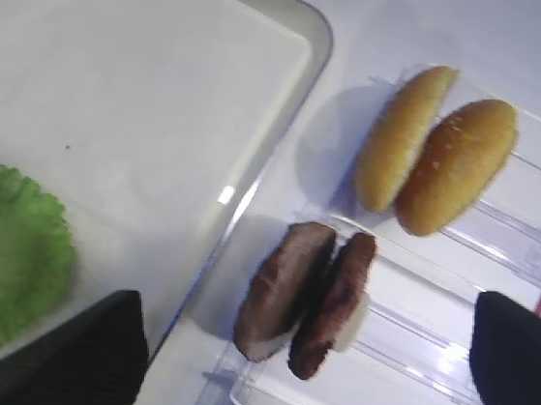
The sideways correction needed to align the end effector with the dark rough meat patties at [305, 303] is 0.1in to the left.
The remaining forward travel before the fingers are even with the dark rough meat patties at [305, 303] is 5.3in.
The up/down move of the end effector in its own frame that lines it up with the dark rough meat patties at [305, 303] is 3.2in down.
